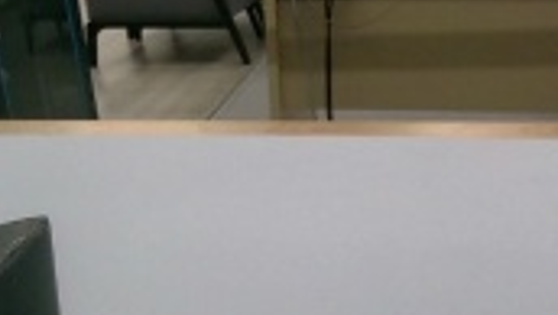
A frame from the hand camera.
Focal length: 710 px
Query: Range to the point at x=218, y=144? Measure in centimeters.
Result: 39.6
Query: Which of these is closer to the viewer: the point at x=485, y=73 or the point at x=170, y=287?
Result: point at x=170, y=287
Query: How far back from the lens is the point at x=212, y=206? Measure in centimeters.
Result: 32.0
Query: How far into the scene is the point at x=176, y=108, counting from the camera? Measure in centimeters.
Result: 272.3
